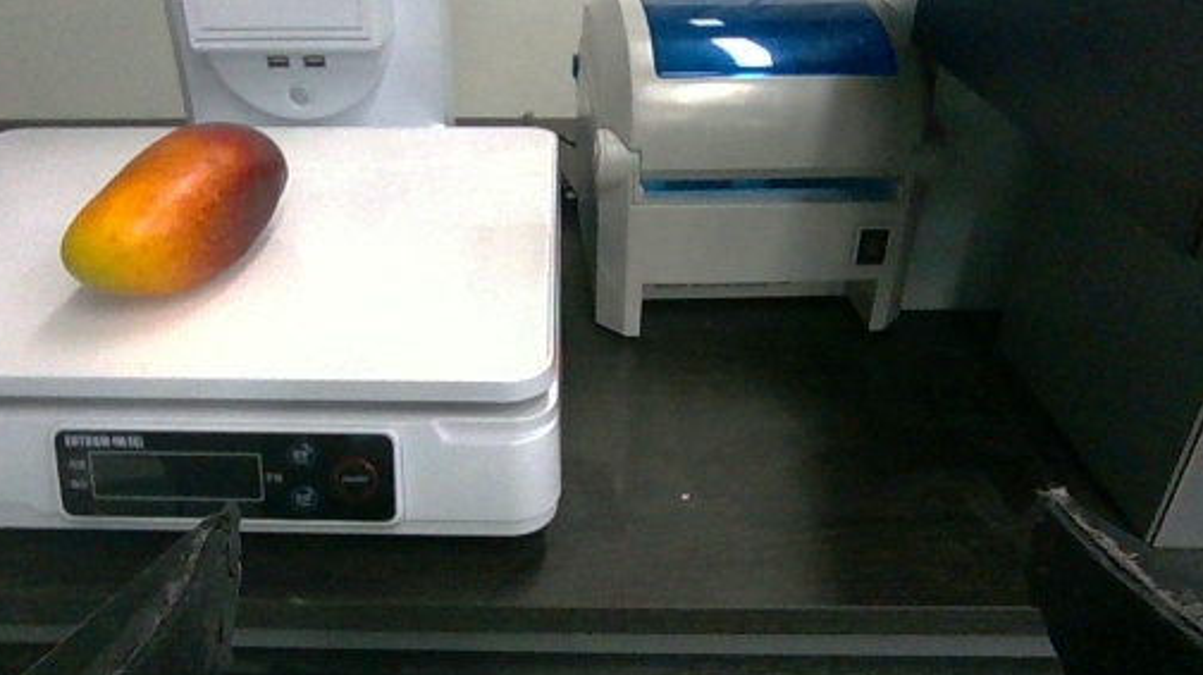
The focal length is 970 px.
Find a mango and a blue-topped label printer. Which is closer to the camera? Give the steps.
Mango: pixel (175, 208), depth ~ 38.6 cm
Blue-topped label printer: pixel (753, 149), depth ~ 49.1 cm
Compare the depths: 38.6 < 49.1
Closer to the camera: mango
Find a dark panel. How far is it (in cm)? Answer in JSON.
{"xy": [1113, 87], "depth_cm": 31.4}
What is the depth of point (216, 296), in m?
0.410
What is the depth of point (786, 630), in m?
0.381
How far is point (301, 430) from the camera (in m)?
0.360
